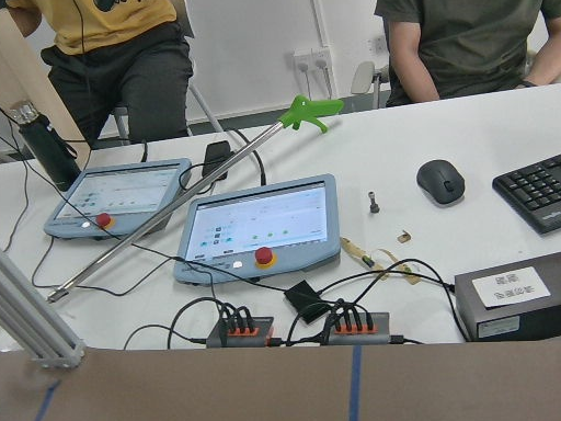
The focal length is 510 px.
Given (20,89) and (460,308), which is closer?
(460,308)

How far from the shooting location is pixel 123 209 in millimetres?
1154

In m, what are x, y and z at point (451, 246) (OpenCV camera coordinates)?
(0.264, 0.055, 0.779)

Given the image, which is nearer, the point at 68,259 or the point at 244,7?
the point at 68,259

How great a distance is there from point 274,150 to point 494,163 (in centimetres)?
47.3

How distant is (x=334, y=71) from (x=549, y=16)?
4.087ft

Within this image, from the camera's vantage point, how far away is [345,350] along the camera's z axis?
60.6 centimetres

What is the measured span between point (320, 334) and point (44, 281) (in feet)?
2.368

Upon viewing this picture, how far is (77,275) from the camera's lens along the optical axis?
101.1 centimetres

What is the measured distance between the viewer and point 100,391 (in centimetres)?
70.1

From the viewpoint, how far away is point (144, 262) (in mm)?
1033

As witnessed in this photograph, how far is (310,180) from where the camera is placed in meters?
0.971

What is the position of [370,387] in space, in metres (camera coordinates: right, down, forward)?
(0.101, 0.197, 0.562)

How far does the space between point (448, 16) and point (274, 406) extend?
3.735 ft

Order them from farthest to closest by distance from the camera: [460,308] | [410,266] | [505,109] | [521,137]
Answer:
1. [505,109]
2. [521,137]
3. [410,266]
4. [460,308]

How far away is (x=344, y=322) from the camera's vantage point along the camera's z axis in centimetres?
66.3

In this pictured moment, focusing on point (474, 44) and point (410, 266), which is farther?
point (474, 44)

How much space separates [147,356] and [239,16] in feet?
6.497

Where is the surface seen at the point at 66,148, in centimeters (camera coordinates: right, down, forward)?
(-50.1, -14.5, 118.9)

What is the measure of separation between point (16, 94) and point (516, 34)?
122.3 centimetres

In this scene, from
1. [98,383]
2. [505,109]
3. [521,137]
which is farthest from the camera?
[505,109]

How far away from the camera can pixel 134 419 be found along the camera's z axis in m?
0.650

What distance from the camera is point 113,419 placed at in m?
0.662
